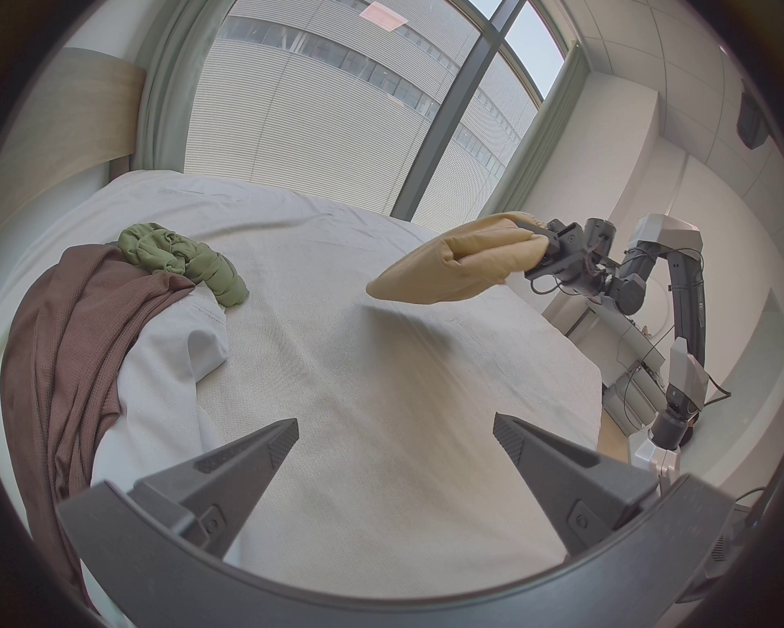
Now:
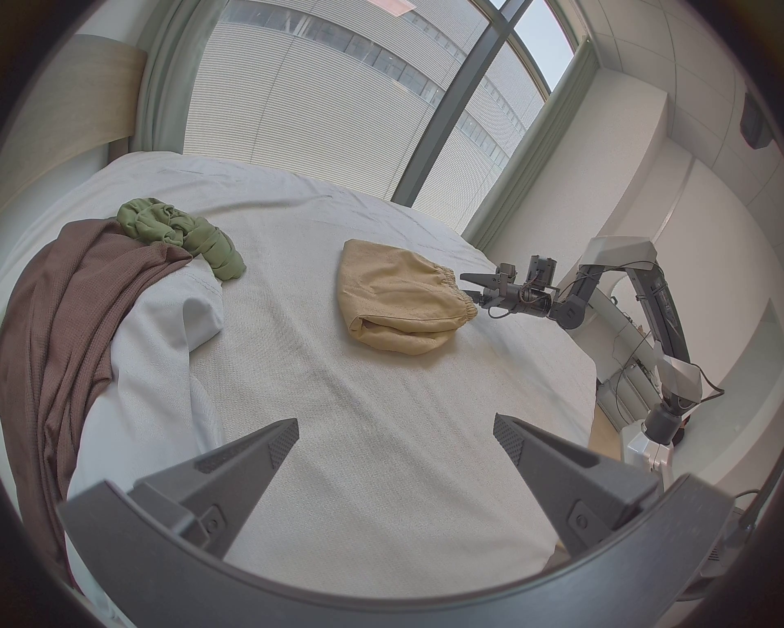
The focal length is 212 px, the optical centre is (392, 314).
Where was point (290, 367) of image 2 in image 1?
[296, 394]
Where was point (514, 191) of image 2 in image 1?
[512, 199]
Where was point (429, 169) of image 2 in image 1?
[427, 182]
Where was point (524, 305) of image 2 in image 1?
moved
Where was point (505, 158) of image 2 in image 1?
[501, 167]
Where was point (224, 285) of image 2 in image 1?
[228, 311]
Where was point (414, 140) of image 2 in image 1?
[411, 153]
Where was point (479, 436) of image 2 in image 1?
[484, 454]
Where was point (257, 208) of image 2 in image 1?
[258, 229]
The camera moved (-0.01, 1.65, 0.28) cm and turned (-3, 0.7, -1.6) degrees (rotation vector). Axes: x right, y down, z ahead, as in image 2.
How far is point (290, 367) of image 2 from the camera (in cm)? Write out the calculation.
Same point in image 1: (296, 394)
Lens distortion: too large to triangulate
Depth by eye ≈ 20.7 cm
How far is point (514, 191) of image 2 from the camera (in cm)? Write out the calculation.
Same point in image 1: (512, 199)
Lens distortion: too large to triangulate
Depth by eye ≈ 157.0 cm
